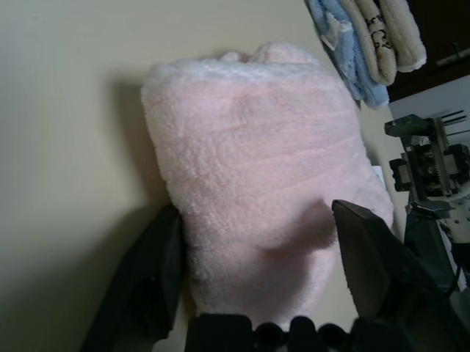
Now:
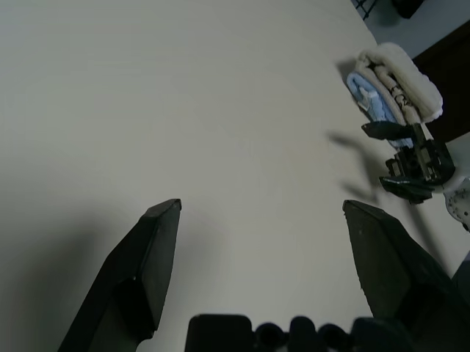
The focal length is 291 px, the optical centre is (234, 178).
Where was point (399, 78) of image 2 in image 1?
[384, 5]
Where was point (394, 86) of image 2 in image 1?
[375, 17]
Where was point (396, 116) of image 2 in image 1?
[368, 62]
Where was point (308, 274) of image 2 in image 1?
out of view
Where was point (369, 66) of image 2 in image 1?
out of view
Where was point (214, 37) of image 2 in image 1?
out of view
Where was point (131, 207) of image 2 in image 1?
out of view
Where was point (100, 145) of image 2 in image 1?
out of view
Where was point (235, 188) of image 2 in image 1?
hidden
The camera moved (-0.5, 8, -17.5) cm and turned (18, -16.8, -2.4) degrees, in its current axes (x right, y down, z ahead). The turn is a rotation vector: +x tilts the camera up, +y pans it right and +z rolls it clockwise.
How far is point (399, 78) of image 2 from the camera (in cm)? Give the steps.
Match in image 1: (384, 5)
Lens distortion: small
With the camera's turn undone = (384, 5) rotated by (-18, 16.8, 2.4) degrees = (489, 98)
Shift in x = 489 − 399 = 90 px
Pixels from centre = 489 − 234 = 255 px
Depth = (focal length × move right − pixels from centre × move ahead) / shift = (291 × (-0.5) − 255 × (-17.5)) / 90 = (-145.5 − (-4462.5)) / 90 = 4317 / 90 = 48.0 cm
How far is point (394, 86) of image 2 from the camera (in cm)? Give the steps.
Match in image 1: (375, 17)
Lens distortion: small
With the camera's turn undone = (375, 17) rotated by (-18, 16.8, 2.4) degrees = (480, 110)
Shift in x = 480 − 394 = 86 px
Pixels from centre = 480 − 234 = 246 px
Depth = (focal length × move right − pixels from centre × move ahead) / shift = (291 × (-0.5) − 246 × (-17.5)) / 86 = (-145.5 − (-4305)) / 86 = 4159.5 / 86 = 48.4 cm
